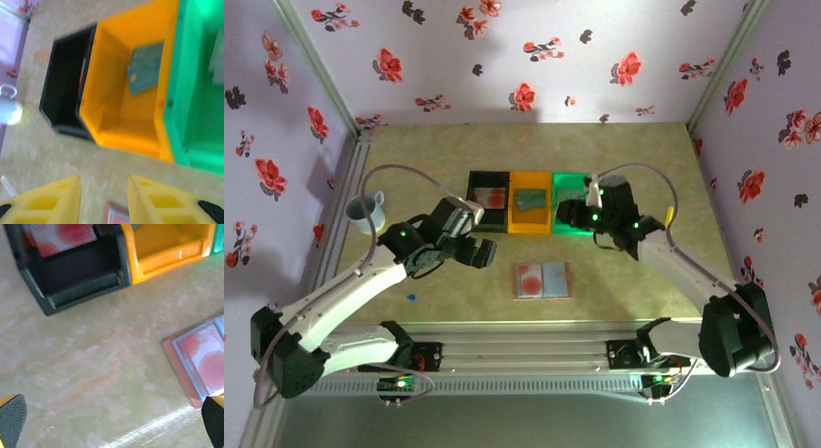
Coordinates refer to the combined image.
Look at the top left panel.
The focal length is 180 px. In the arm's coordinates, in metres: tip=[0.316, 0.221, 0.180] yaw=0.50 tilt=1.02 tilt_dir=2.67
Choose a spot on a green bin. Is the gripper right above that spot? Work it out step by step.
Green bin: at (211, 130)
Going straight down, the gripper lands at: (202, 177)
Offset right in the picture ~ 0.022 m
Offset up in the picture ~ 0.049 m
Picture right, in the arm's axes = (cos(yaw), sin(yaw)) = (cos(0.50), sin(0.50)) = (0.878, 0.479)
Picture up, in the arm's axes = (-sin(yaw), cos(yaw)) = (-0.479, 0.878)
Move = offset right * picture right + offset up * picture up = 0.022 * (0.878, 0.479) + 0.049 * (-0.479, 0.878) = (-0.004, 0.054) m
New position = tip + move = (0.316, 0.221) + (-0.004, 0.054) = (0.312, 0.275) m
Length of the move = sqrt((-0.004)**2 + 0.054**2) = 0.054 m
Lined up (within 0.02 m)? 0.054 >= 0.02, so no
